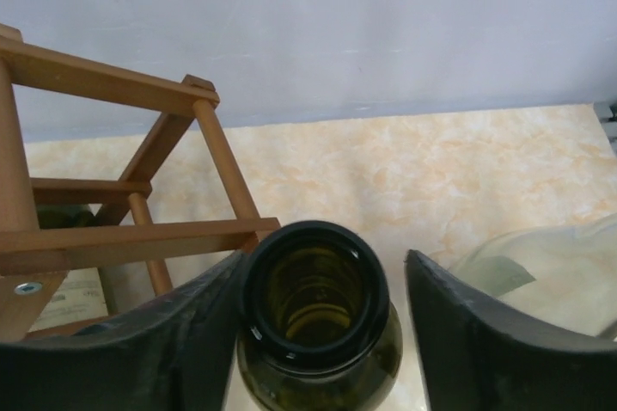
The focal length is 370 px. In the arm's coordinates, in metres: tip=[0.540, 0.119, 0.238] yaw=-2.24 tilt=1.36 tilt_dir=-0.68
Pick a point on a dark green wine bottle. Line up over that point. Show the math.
Dark green wine bottle: at (306, 266)
Where the gripper would land: (328, 258)
Error right in the image ≈ -0.008 m
Error up in the image ≈ -0.010 m
Image right, in the arm's axes = (cos(yaw), sin(yaw)) = (cos(-2.24), sin(-2.24)) = (-0.620, -0.784)
Image up, in the arm's axes = (-sin(yaw), cos(yaw)) = (0.784, -0.620)
Move = error right * image right + error up * image up = -0.008 * (-0.620, -0.784) + (-0.010) * (0.784, -0.620) = (-0.003, 0.012) m
Goal = tip + move = (0.540, 0.119) + (-0.003, 0.012) = (0.537, 0.131) m
Length of the move = sqrt((-0.003)^2 + 0.012^2) = 0.012 m
Already lined up (within 0.02 m)? 0.012 < 0.02, so yes
